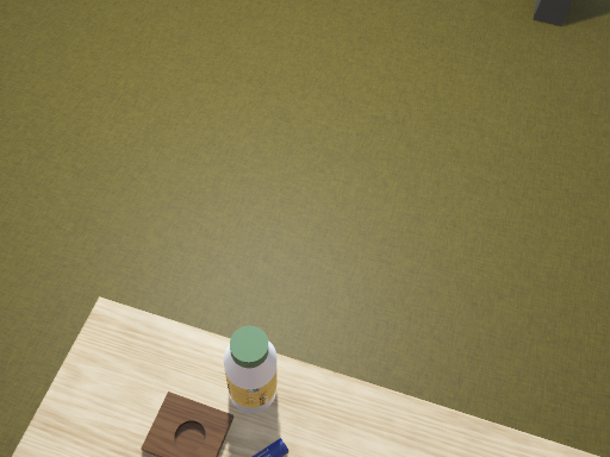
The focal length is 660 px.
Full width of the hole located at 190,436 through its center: 27 millimetres
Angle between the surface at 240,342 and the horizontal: 0°
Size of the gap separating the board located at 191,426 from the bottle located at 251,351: 8 millimetres
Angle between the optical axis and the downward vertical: 33°
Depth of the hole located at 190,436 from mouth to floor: 6 millimetres
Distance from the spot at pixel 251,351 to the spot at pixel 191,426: 121 millimetres
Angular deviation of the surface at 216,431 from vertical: 90°
